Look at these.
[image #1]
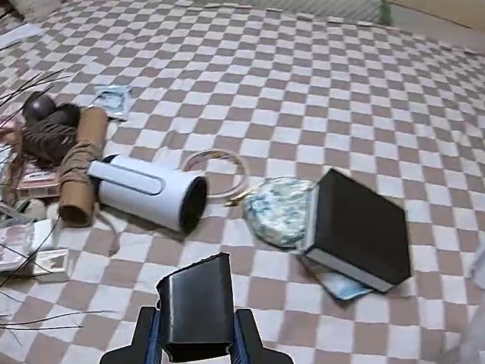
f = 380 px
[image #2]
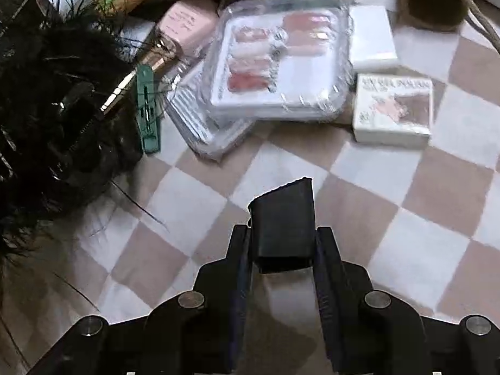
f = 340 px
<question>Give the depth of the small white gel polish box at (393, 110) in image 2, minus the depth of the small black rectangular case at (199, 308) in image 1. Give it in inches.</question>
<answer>1.7 inches</answer>
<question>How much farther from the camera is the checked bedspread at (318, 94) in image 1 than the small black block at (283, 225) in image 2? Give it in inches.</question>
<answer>20.1 inches</answer>
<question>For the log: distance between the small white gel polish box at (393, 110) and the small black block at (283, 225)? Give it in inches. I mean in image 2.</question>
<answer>3.2 inches</answer>
